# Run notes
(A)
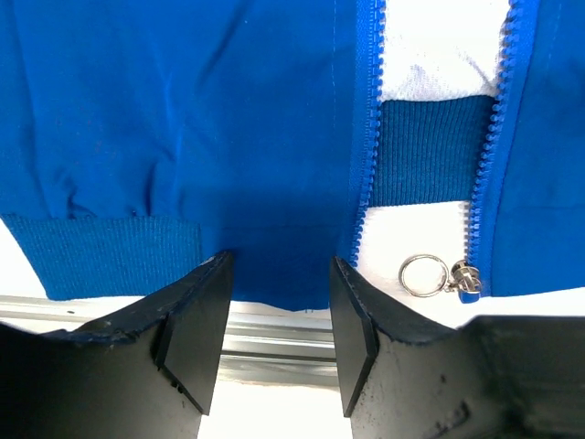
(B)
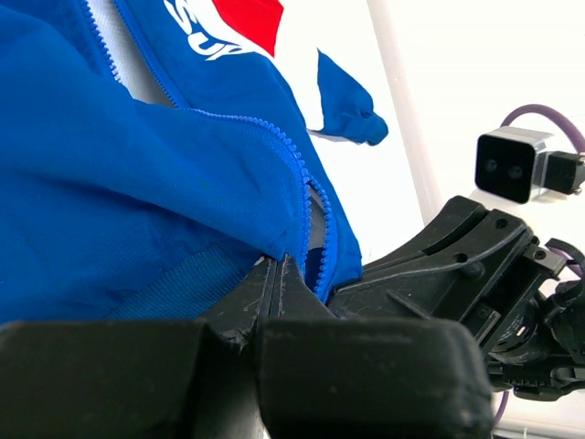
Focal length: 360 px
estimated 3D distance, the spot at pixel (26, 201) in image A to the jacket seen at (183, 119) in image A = 7.3 centimetres
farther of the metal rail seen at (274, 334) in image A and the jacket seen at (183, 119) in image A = The metal rail
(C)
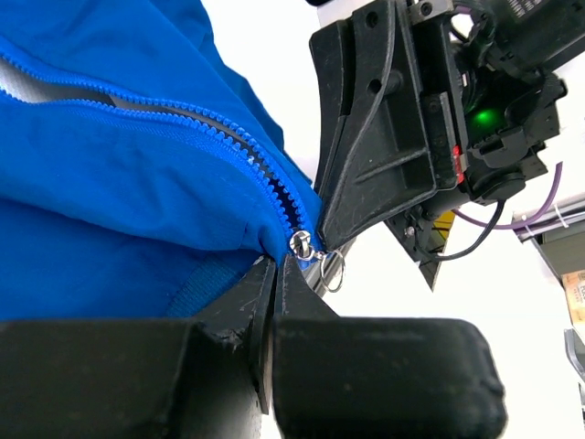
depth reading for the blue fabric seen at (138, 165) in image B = 14.4 centimetres
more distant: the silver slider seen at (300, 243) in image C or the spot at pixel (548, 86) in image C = The spot at pixel (548, 86) in image C
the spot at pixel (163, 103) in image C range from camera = 16.5 centimetres
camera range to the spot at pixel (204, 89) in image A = 12.1 centimetres
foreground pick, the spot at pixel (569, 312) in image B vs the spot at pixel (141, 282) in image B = The spot at pixel (141, 282) in image B
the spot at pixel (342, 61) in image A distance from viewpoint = 12.2 centimetres
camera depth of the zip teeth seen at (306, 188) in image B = 14.7 centimetres
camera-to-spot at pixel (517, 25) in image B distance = 62.0 centimetres
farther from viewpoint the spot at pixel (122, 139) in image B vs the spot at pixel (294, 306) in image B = The spot at pixel (122, 139) in image B
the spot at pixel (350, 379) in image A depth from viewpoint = 8.9 centimetres
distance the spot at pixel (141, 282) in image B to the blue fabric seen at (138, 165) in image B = 4.8 centimetres
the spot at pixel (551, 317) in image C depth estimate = 65.3 centimetres
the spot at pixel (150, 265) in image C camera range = 15.6 centimetres
